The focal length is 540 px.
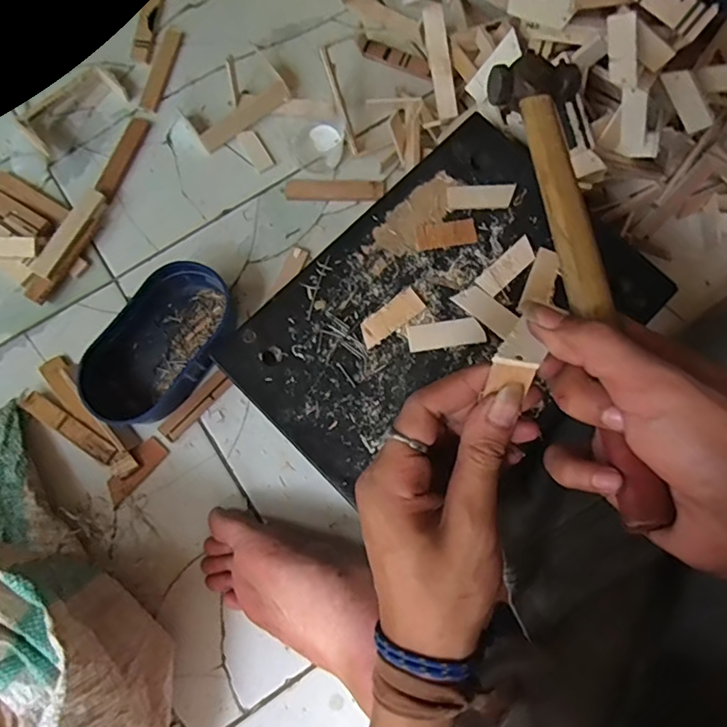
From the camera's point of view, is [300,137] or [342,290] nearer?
[342,290]

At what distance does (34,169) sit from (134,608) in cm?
43.1

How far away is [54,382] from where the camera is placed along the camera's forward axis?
0.495 metres

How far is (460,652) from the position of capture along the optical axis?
0.781 ft

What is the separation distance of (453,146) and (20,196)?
16.61 inches

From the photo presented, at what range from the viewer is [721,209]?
0.535 metres

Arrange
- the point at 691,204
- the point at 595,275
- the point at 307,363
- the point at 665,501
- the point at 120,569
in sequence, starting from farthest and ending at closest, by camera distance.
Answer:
the point at 691,204
the point at 120,569
the point at 307,363
the point at 595,275
the point at 665,501

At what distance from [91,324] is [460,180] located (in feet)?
1.184

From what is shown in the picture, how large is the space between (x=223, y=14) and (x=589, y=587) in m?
0.654

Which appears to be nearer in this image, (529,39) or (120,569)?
(529,39)

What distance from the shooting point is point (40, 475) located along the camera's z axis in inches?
18.45

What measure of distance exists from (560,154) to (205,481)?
1.276 ft

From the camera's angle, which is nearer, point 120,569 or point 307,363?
point 307,363

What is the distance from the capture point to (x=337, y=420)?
0.369 meters

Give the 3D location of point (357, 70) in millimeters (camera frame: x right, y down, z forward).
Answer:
(-7, -306, 562)

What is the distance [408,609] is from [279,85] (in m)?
0.508

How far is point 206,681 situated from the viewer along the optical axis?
45.5cm

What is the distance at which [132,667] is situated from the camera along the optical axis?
40.8 centimetres

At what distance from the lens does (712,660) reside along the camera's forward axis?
15.01 inches

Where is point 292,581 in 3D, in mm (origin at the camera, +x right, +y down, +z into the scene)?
(-55, 168, 413)

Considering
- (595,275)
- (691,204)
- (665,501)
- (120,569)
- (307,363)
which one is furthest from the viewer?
(691,204)

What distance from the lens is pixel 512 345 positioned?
0.791 ft

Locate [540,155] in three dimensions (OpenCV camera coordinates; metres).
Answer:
(0.090, -0.106, 0.273)
